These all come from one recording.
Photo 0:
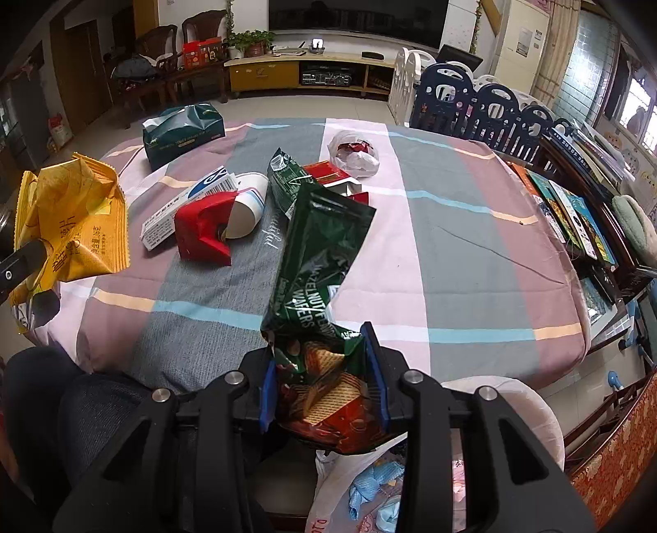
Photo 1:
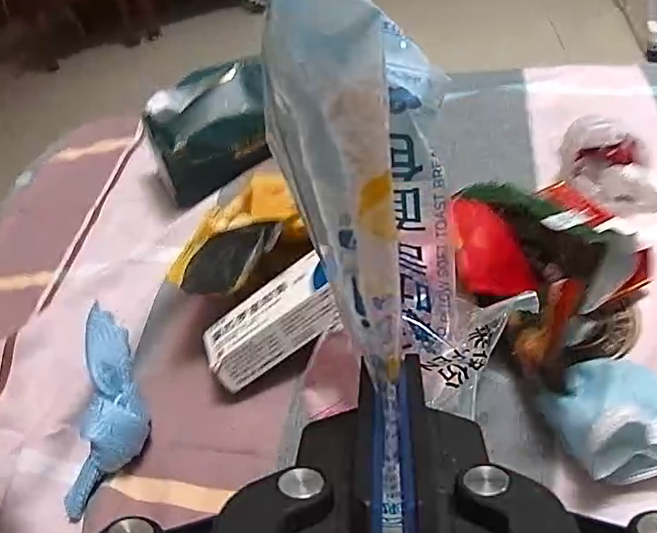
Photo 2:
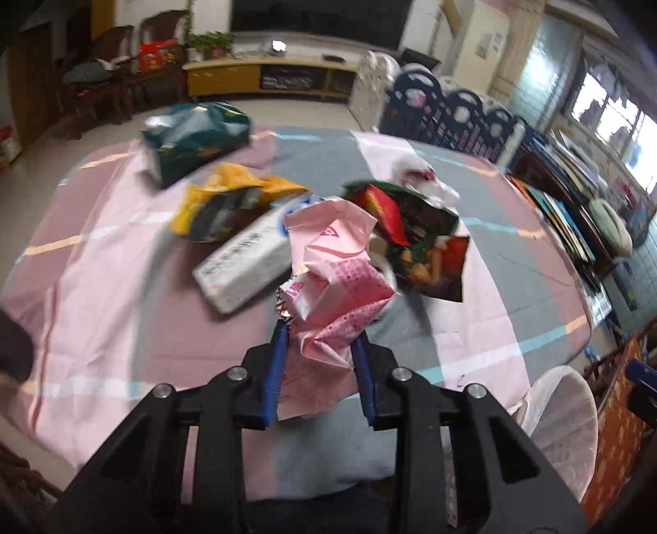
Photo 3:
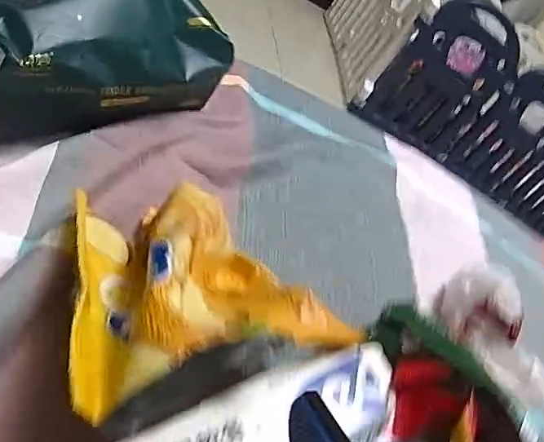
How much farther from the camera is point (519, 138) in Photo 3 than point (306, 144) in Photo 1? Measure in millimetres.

1557 mm

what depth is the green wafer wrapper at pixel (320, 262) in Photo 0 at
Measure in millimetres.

81 mm

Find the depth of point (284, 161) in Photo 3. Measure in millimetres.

361 mm

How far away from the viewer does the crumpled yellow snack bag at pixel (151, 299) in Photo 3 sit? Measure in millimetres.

159 mm

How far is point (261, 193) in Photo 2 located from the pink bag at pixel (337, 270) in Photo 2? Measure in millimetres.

142 mm

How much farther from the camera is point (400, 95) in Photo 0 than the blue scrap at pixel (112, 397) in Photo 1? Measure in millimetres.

1125 mm

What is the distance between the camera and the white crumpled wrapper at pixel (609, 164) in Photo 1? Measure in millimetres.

344 mm

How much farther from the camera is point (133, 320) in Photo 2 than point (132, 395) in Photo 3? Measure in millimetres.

39 mm

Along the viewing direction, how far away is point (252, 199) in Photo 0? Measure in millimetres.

257 mm

